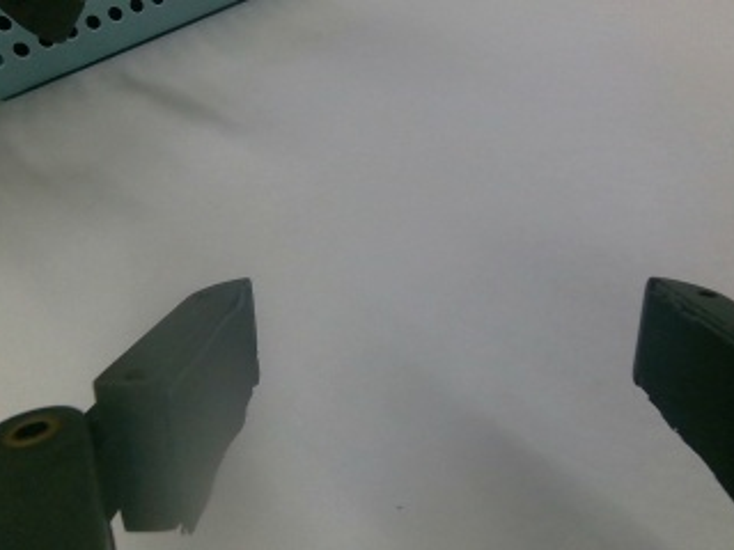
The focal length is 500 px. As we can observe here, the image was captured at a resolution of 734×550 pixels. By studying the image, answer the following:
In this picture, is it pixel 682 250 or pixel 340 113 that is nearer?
pixel 682 250

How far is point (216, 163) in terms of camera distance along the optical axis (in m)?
0.253

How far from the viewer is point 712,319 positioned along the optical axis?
7.5 centimetres

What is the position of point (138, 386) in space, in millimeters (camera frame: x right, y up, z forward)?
(-28, -14, 64)

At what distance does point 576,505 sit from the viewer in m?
0.130

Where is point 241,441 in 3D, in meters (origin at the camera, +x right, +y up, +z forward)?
(-0.038, -0.052, 0.157)

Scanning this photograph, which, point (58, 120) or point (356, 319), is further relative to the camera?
point (58, 120)

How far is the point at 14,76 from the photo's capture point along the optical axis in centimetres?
32.0

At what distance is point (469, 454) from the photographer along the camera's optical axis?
14.3 centimetres

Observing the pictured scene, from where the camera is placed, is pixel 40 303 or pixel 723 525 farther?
pixel 40 303

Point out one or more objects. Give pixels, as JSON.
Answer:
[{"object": "basket", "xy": [63, 40]}]

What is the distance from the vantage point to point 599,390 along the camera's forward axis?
0.149 meters

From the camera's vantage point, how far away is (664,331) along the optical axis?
85 mm

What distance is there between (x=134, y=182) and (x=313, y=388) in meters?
0.155

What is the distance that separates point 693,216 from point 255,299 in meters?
0.173

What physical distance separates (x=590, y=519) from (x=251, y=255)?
5.98 inches

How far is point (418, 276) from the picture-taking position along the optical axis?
7.41 inches
